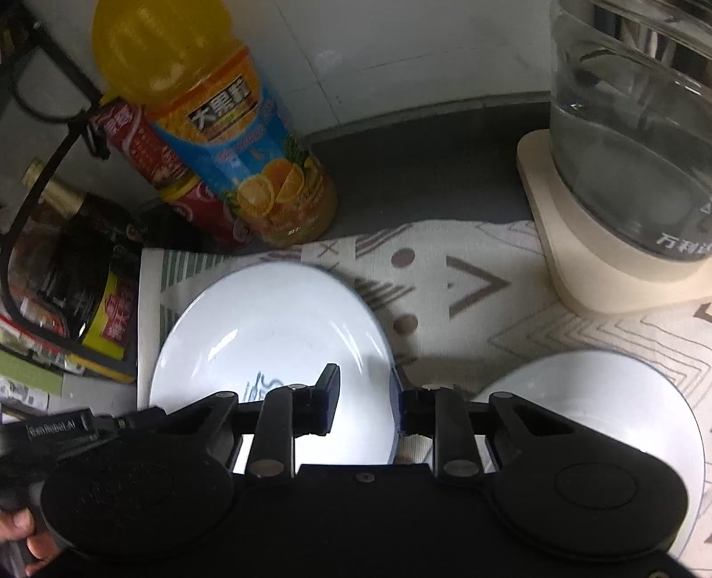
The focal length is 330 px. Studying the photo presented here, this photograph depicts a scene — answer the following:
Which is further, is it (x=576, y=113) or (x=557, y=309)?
(x=557, y=309)

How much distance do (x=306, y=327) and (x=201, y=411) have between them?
14.3 cm

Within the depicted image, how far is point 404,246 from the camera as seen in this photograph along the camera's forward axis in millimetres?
232

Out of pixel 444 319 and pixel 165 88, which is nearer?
pixel 165 88

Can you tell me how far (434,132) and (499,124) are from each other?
5.6cm

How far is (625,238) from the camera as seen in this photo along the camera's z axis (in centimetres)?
13.5

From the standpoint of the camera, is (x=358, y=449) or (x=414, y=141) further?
(x=414, y=141)

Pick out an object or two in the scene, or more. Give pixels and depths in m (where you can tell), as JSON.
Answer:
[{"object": "glass kettle", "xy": [637, 134]}, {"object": "patterned cloth", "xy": [467, 285], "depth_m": 0.205}, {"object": "white plate", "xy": [276, 334], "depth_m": 0.232}, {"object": "orange juice bottle", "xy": [223, 134], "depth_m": 0.168}]

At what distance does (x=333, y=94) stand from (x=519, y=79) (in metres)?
0.16

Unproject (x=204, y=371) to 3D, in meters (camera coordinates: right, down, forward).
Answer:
(-0.128, 0.063, 0.237)

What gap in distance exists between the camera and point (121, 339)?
221mm

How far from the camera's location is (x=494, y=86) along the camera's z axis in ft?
0.72

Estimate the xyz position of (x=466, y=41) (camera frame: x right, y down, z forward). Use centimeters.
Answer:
(7.6, -18.9, 18.6)

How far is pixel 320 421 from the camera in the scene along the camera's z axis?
0.10 m

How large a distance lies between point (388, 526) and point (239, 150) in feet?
0.67

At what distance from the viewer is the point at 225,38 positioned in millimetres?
135

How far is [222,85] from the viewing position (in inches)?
5.78

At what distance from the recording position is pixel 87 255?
205 millimetres
